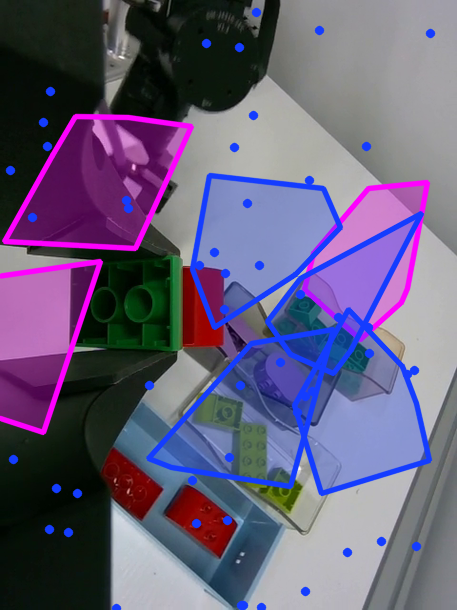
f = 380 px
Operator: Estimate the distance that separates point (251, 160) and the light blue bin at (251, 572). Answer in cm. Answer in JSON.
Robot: {"value_cm": 55.4}
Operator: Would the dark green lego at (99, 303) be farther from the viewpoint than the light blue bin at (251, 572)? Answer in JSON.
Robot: {"value": false}
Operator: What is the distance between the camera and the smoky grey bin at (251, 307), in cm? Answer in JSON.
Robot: {"value_cm": 42.9}
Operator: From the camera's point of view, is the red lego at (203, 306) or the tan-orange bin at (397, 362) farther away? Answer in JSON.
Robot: {"value": "tan-orange bin"}
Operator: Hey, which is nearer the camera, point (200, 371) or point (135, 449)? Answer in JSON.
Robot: {"value": "point (135, 449)"}
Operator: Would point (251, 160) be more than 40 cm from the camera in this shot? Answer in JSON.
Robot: {"value": true}
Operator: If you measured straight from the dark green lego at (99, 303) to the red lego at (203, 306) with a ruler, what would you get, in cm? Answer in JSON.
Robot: {"value_cm": 3.9}
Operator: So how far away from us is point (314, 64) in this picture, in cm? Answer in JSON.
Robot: {"value_cm": 77.4}
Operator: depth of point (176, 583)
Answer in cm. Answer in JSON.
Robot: {"value_cm": 33.5}
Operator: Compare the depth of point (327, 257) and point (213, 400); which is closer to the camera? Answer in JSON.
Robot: {"value": "point (213, 400)"}
